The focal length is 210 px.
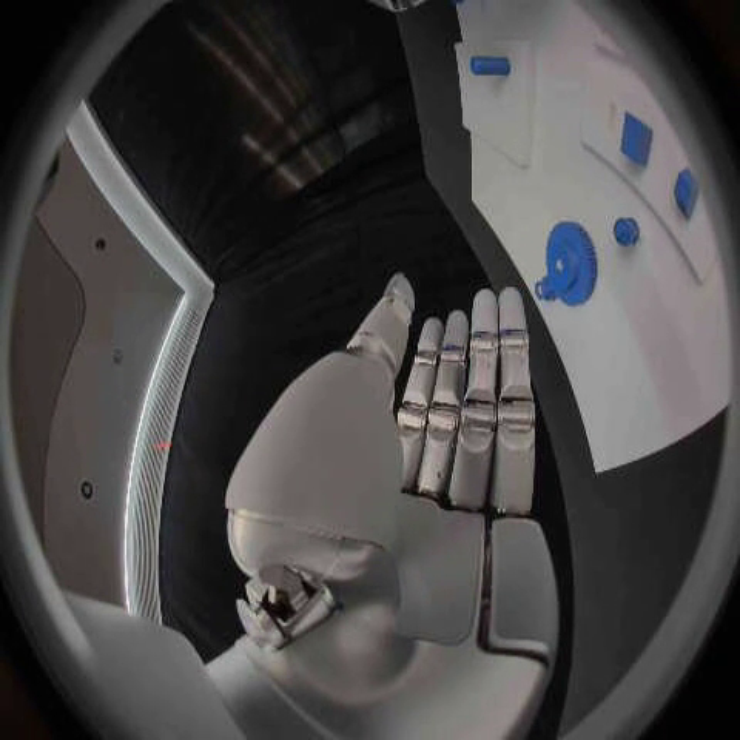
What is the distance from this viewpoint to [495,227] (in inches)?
11.05

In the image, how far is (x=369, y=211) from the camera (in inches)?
42.35

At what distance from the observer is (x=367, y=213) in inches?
42.36

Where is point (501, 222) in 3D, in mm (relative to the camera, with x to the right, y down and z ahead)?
(199, -183, 255)

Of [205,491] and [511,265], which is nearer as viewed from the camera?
[511,265]

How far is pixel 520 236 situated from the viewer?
214 millimetres

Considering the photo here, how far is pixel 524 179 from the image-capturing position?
0.520 ft

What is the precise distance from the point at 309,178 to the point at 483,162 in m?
1.473

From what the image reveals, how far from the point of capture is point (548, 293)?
169 mm

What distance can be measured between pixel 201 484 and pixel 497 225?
1.493 metres

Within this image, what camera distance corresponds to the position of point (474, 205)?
0.341m

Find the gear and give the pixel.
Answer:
(568,262)

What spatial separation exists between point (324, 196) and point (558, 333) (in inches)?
63.74

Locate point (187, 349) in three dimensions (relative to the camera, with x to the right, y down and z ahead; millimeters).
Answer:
(-1585, -146, 1361)

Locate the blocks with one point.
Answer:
(635, 139)

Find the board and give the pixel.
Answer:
[648,372]

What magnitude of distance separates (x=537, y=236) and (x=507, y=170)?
82 millimetres

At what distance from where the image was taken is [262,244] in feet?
5.248
